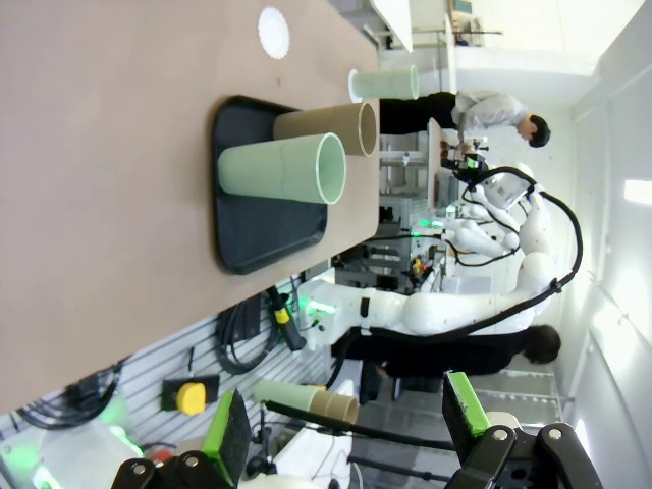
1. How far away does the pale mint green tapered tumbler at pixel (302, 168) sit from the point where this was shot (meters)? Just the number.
0.415
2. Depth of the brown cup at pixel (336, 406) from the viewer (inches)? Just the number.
31.0
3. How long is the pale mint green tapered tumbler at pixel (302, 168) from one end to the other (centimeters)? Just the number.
17.1
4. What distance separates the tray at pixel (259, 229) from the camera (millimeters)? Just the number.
592
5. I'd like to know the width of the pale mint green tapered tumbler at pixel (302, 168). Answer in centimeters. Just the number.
7.2
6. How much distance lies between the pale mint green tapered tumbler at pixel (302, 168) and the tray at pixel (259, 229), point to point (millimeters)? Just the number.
203
